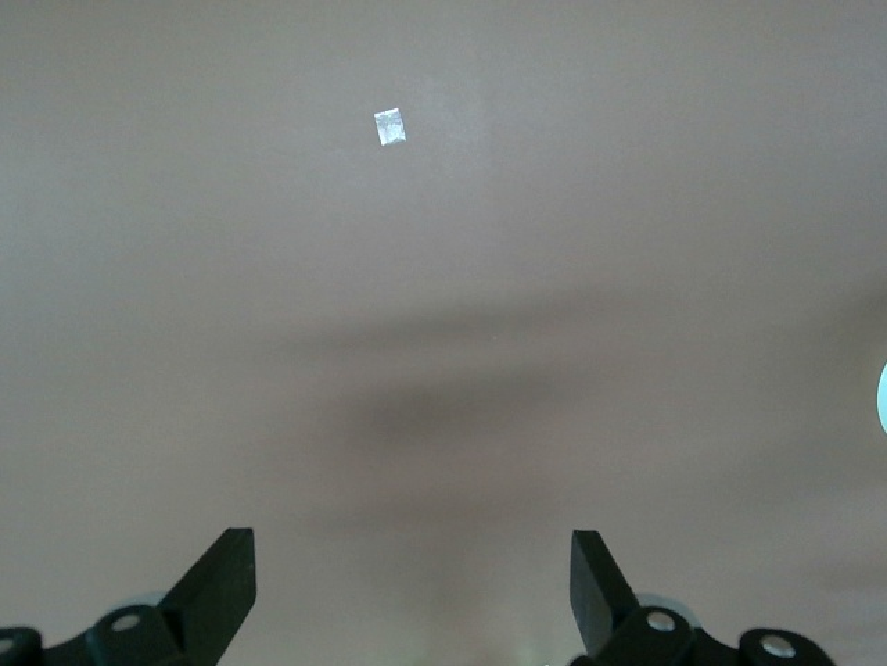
How far forward, along the gripper's axis, is the small pale tag from the tips of the jaws in millimeters? Answer in JSON.
Answer:
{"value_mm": 353}
What left/right and up/down correction puts the small pale tag dead ahead of the jaws in millimeters? Answer in JSON. Use signs: + is right and up.
Answer:
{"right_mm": -44, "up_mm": 227}
